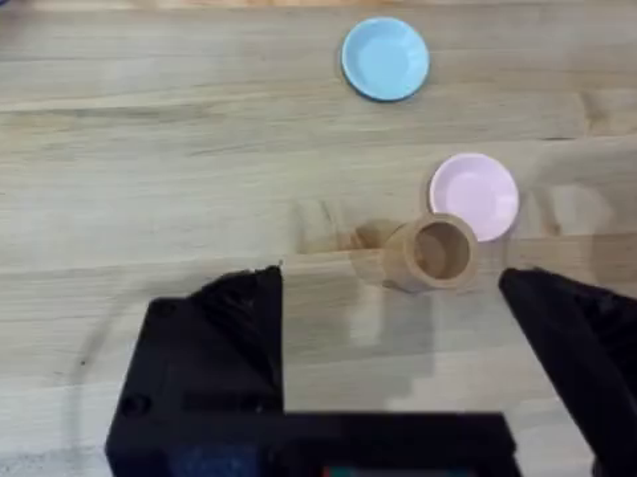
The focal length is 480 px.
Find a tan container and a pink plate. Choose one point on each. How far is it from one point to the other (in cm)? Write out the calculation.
Tan container: at (429, 257), depth ≈ 37.9 cm
Pink plate: at (474, 192), depth ≈ 42.6 cm
Offset in the image plane ≈ 7.8 cm
Depth offset = 42.6 − 37.9 = 4.7 cm
Straight-line distance = √(offset in the image plane² + depth offset²) = √(7.8² + 4.7²) = 9.1 cm
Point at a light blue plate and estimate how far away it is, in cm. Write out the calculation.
Position in the image: (385, 52)
Edges: (341, 58), (429, 58)
Size in the image = 429 − 341 = 88 px
True size ≈ 7.9 cm
Distance from the camera = focal length × true size ÷ size in the image = 480 × 7.9 ÷ 88 = 43.1 cm
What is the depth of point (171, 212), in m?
0.407
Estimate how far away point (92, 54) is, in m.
0.423
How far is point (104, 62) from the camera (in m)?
0.423
